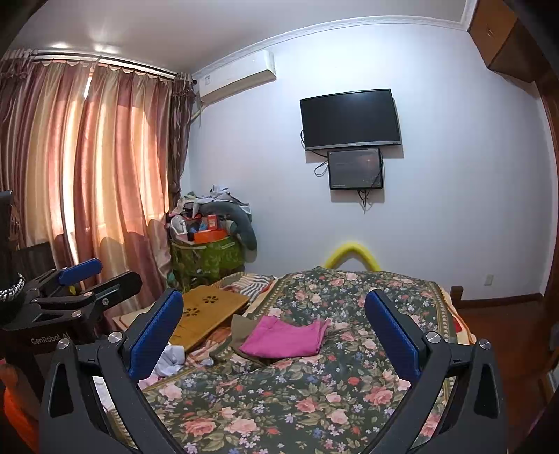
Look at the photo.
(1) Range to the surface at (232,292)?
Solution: 1.153m
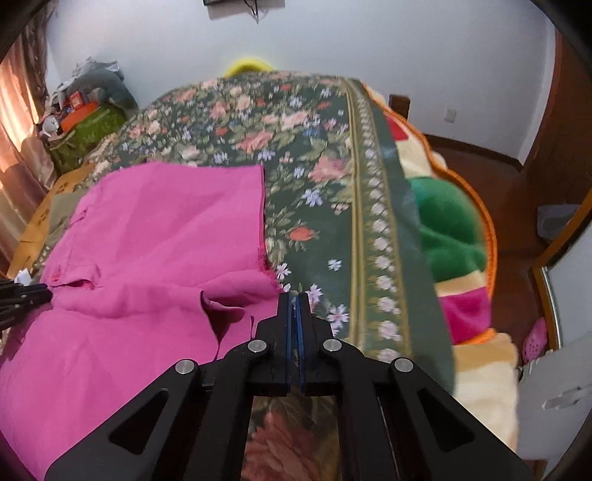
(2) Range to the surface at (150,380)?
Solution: 0.122m
